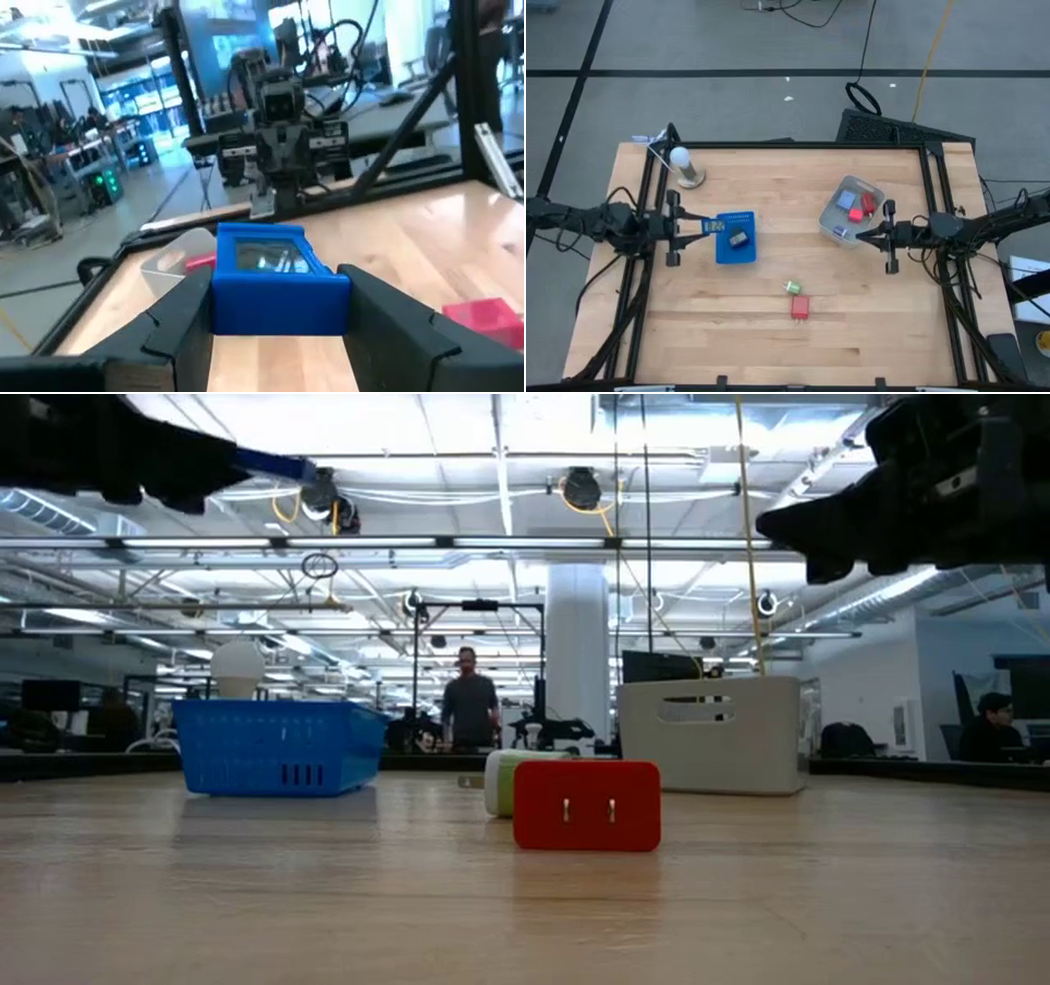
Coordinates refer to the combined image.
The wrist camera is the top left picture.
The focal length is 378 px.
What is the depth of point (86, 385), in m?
0.036
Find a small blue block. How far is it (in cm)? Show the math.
Location: (279, 279)
Edges: (213, 279), (348, 279)
Size in pixels = 348 - 213 = 135 px
Real size ~ 3.4 cm
Depth = focal length * real size / size in pixels = 378 * 3.4 / 135 = 9.5 cm
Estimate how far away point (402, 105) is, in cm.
124.8
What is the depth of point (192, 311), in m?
0.076
